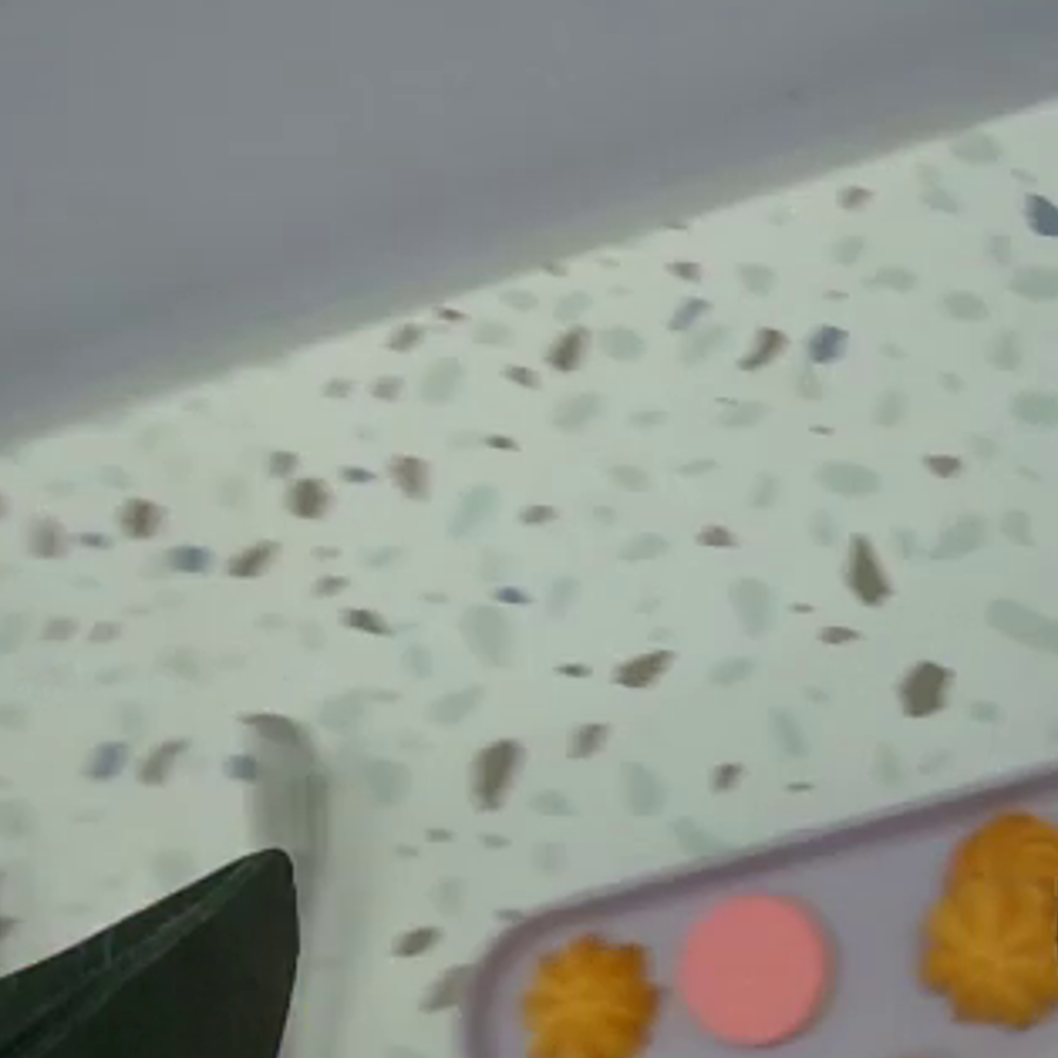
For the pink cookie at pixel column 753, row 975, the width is 4.3 centimetres.
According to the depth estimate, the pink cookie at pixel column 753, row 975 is 38.4 centimetres from the camera.
